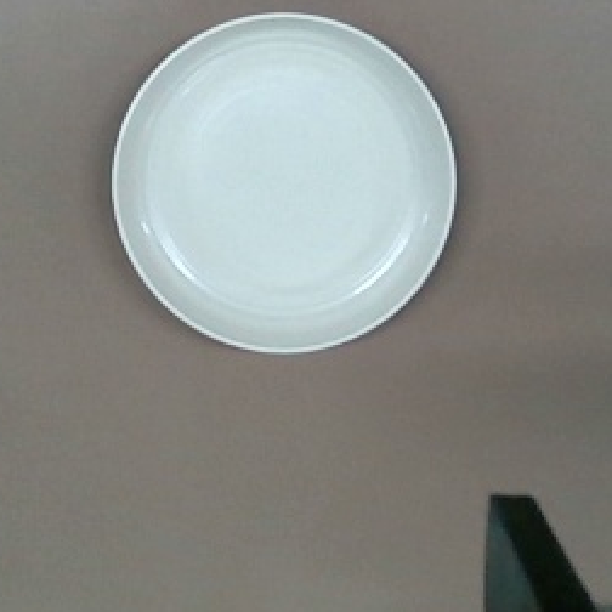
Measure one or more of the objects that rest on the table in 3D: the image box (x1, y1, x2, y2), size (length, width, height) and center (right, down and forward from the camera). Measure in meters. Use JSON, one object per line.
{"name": "white plate", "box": [112, 15, 457, 352], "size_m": [0.195, 0.195, 0.016], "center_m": [-0.013, -0.072, 0.557]}

